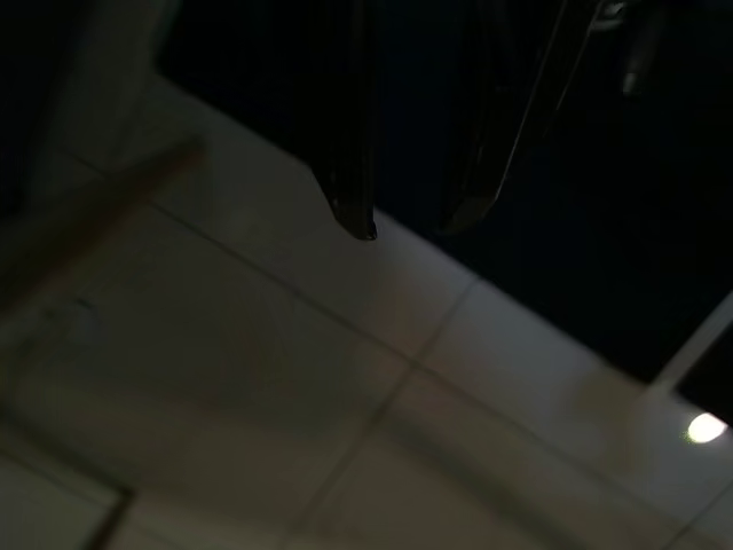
From this vantage point, how far off is point <531, 101>? Answer in a sentence.

The camera sees point <531, 101> at a depth of 2.5 inches.

How far does the camera sit from point <282, 455>? Answer in a sentence.

Measured from the camera, point <282, 455> is 30.3 inches away.

Give the depth of point <63, 384> relative to the camera. Answer in a sentence.

The distance from the camera to point <63, 384> is 30.3 inches.

how far away is point <87, 425> from the camera in this shot
Answer in a sentence.

The distance from the camera to point <87, 425> is 30.7 inches.

